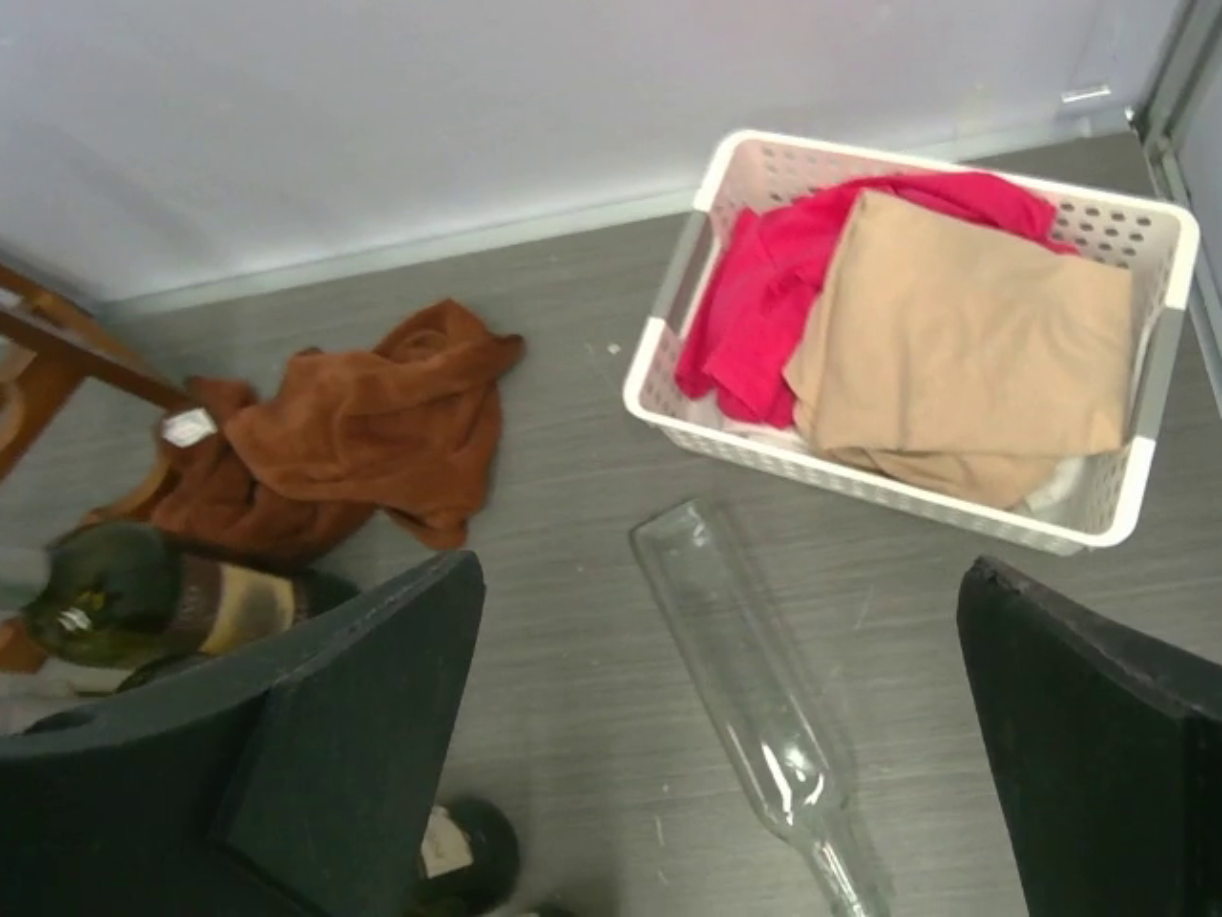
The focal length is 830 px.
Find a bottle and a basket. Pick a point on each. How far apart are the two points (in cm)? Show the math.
Bottle: at (128, 597), depth ≈ 39.9 cm
Basket: at (1135, 234), depth ≈ 49.0 cm
Offset in the image plane ≈ 57.2 cm
Depth offset = 49.0 - 39.9 = 9.1 cm
Straight-line distance = √(offset in the image plane² + depth offset²) = √(57.2² + 9.1²) = 57.9 cm
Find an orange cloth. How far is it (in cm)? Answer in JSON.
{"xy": [377, 430], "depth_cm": 57.9}
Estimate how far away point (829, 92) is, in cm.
57.2
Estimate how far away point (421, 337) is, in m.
0.611
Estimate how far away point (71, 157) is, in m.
0.567
